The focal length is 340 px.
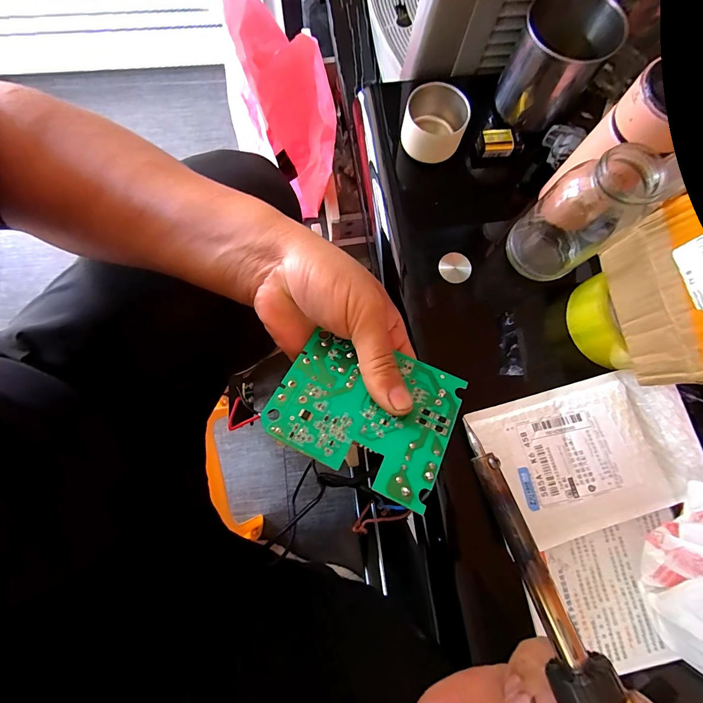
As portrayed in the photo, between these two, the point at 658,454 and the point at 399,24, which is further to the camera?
the point at 399,24

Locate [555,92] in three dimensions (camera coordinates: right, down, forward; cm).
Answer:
(20.9, -26.4, 34.5)

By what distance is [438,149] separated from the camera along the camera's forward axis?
0.362 meters

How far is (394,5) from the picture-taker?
0.445 m

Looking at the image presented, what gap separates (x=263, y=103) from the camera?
51.9 centimetres

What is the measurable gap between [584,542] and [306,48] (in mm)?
664

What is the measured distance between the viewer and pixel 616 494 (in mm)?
302

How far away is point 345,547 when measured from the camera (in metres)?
0.651

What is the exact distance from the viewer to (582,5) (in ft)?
1.083

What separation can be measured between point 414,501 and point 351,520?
1.836ft

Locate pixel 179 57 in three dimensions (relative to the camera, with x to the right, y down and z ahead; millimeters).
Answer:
(-443, -756, 871)

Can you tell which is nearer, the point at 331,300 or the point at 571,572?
the point at 331,300

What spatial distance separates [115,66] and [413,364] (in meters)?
1.189

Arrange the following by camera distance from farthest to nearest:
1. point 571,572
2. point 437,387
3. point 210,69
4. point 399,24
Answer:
1. point 210,69
2. point 399,24
3. point 571,572
4. point 437,387

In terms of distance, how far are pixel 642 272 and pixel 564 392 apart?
0.401 ft

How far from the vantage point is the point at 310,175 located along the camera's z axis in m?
0.508

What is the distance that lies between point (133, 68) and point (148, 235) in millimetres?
1030

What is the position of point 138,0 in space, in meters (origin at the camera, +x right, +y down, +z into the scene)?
(-0.519, -0.854, 0.824)

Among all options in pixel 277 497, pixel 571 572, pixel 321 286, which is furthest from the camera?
pixel 277 497

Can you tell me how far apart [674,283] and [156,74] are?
118.5 cm

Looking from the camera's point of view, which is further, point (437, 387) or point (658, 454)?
point (658, 454)

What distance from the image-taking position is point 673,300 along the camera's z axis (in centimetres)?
25.6

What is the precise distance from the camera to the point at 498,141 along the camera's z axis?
1.231ft
